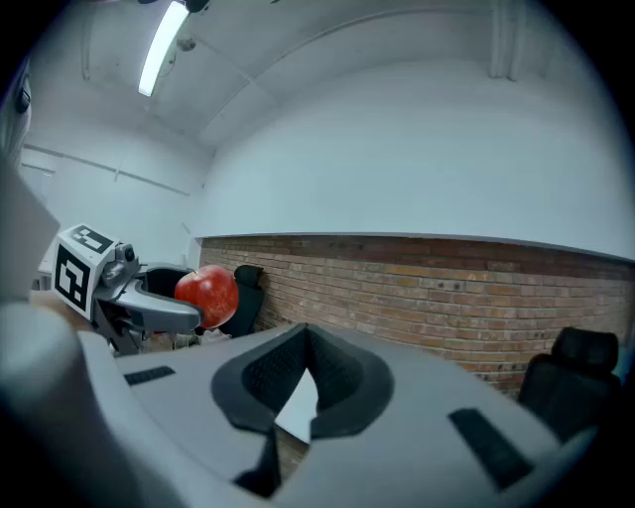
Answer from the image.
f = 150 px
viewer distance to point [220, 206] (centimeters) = 148.7
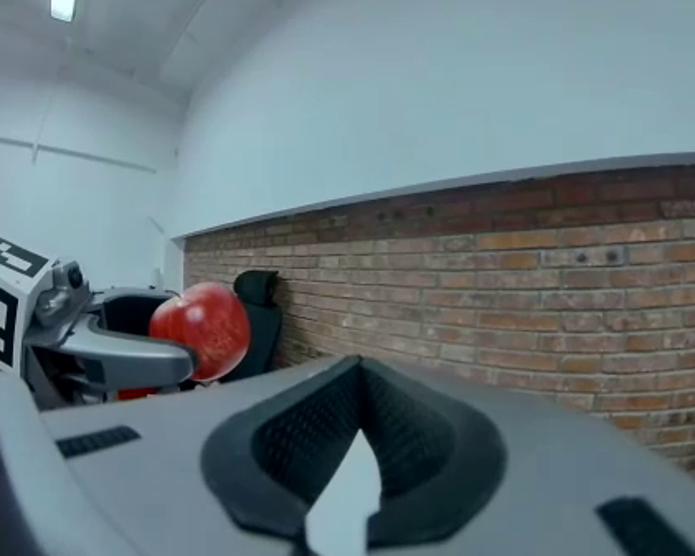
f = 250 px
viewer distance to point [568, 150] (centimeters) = 38.3
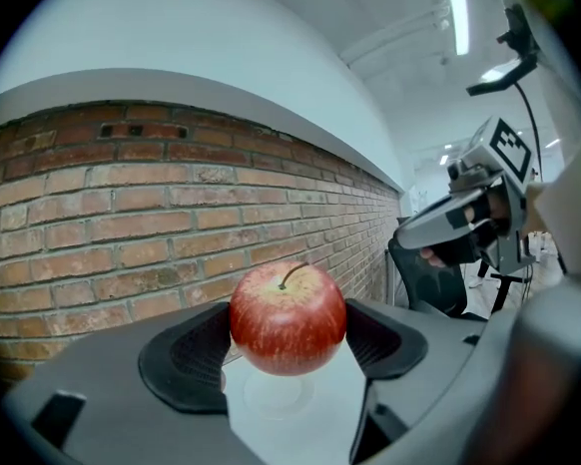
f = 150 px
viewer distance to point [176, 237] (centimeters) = 27.9
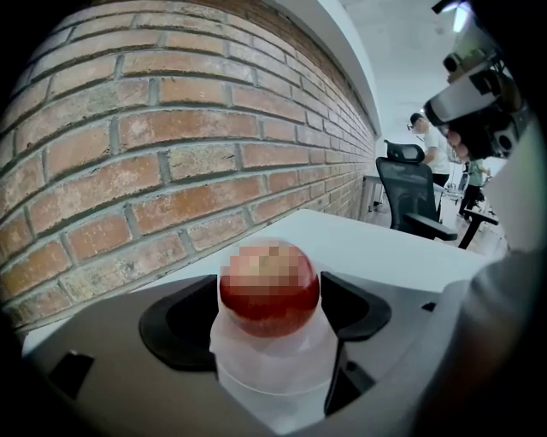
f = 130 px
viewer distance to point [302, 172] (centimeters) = 34.8
